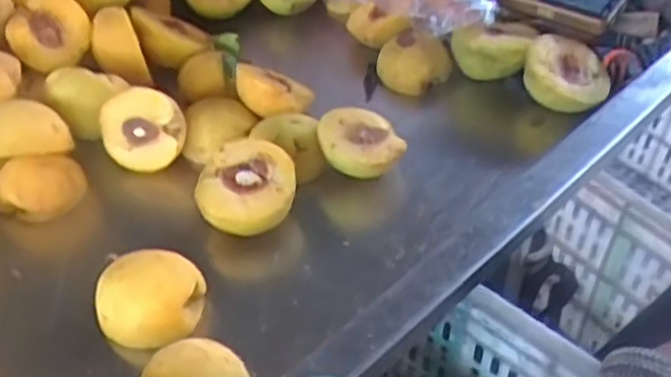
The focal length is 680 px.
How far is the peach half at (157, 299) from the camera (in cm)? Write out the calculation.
Endpoints: (94, 299), (205, 299)
True size ≈ 6.5 cm
Size in pixels = 205 - 94 = 111 px
Depth = focal length * true size / size in pixels = 680 * 6.5 / 111 = 39.8 cm
